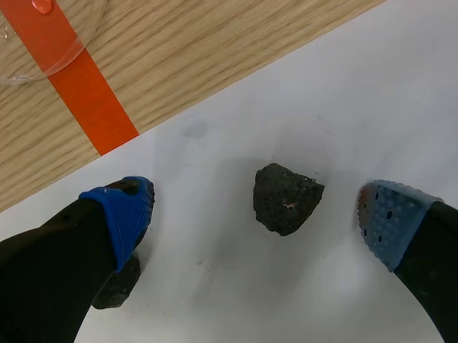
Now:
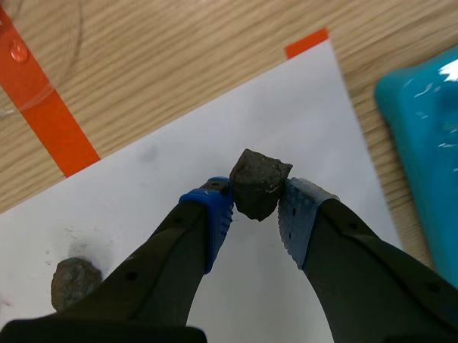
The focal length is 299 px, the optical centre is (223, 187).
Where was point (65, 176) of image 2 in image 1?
[99, 153]
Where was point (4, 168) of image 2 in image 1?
[34, 144]
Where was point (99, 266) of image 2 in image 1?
[138, 255]
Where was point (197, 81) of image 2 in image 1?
[262, 33]
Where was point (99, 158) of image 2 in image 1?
[137, 133]
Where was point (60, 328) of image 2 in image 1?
on the gripper
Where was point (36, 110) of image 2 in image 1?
[65, 74]
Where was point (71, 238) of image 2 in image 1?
hidden
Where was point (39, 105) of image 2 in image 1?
[68, 68]
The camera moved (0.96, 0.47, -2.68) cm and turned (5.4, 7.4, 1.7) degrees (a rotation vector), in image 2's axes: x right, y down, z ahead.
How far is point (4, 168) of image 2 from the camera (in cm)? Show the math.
In image 1: (34, 144)
Lens distortion: small
Corrected for the turn = (34, 144) rotated by (-5.4, -7.4, -1.7) degrees = (-24, 176)
Shift in x = -24 - 4 = -28 px
Pixels from centre = -24 - 223 = -247 px
Depth = (focal length * move right - pixels from centre * move ahead) / shift = (299 * 0.96 - (-247) * (-2.68)) / (-28) = (287.04 - 661.96) / (-28) = -374.92 / (-28) = 13.4 cm
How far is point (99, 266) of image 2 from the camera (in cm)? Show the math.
In image 1: (138, 255)
Lens distortion: small
Corrected for the turn = (138, 255) rotated by (-5.4, -7.4, -1.7) degrees = (94, 293)
Shift in y = 293 - 266 = 27 px
Pixels from centre = 293 - 187 = 106 px
Depth = (focal length * move down - pixels from centre * move ahead) / shift = (299 * 0.47 - 106 * (-2.68)) / 27 = (140.53 - (-284.08)) / 27 = 424.61 / 27 = 15.7 cm
